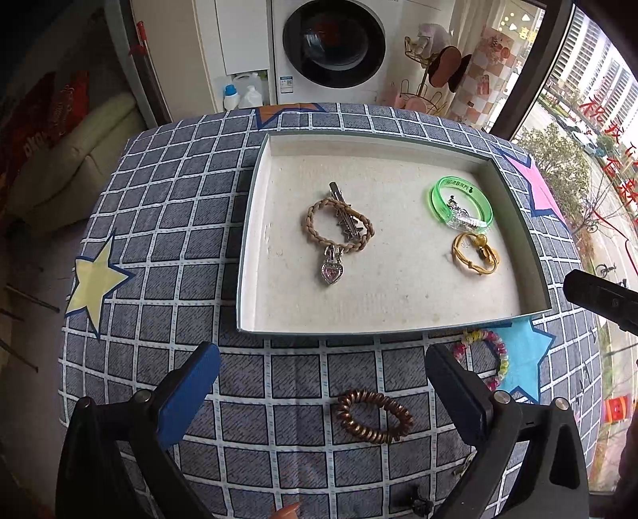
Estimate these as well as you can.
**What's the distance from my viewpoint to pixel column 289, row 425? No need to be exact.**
16 cm

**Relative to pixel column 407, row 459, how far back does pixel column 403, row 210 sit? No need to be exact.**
9 cm

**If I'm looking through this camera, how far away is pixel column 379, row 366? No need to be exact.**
18 cm

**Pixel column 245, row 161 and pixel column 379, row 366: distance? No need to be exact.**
26 cm

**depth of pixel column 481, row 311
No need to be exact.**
19 cm

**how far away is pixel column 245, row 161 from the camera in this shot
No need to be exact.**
26 cm

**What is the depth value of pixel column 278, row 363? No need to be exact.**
18 cm

